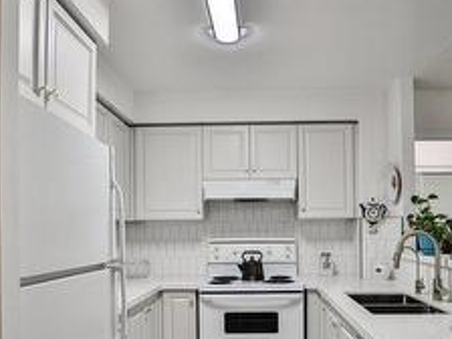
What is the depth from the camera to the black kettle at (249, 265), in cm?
349.4
